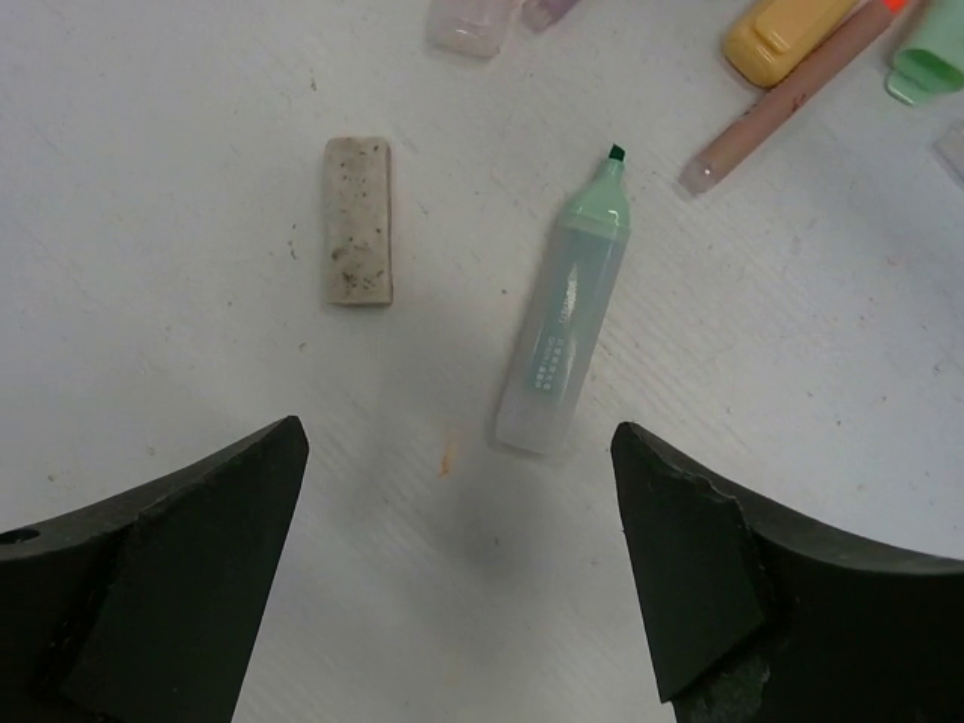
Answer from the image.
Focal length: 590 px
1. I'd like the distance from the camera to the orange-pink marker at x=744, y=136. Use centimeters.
approximately 19.0 centimeters
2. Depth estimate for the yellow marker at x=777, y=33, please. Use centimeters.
approximately 18.1 centimeters
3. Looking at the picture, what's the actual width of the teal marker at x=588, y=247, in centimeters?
approximately 2.3 centimeters
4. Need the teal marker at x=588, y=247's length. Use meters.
approximately 0.103 meters
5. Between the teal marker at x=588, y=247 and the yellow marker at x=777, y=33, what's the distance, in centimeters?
approximately 8.8 centimeters
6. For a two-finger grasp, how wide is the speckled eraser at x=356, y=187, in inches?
approximately 0.8 inches
